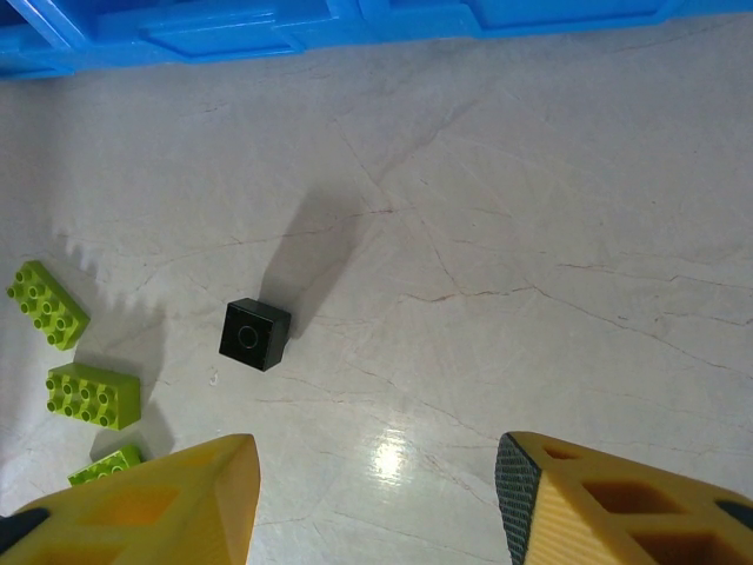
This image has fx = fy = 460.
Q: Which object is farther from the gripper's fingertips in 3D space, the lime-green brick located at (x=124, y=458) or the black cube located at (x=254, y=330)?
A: The lime-green brick.
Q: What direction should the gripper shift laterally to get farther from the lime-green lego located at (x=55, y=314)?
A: Right.
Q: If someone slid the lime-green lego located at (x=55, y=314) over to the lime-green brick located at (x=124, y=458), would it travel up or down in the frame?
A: Down.
